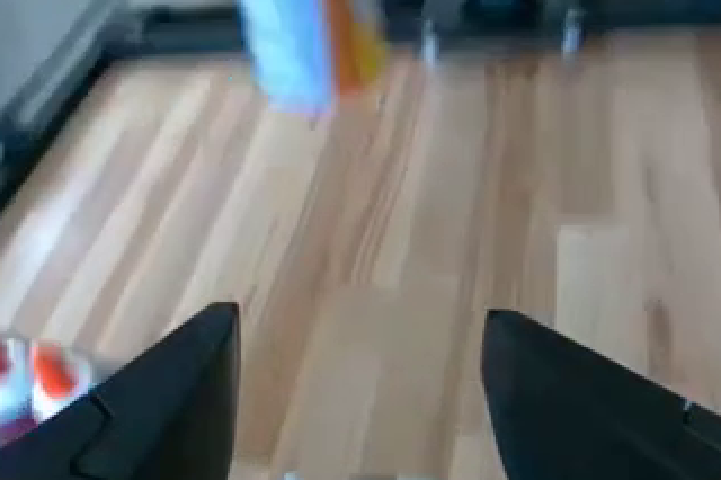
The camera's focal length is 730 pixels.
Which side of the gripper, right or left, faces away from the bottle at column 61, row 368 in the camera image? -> Right
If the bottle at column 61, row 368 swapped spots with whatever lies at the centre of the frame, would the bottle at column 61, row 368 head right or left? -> Right
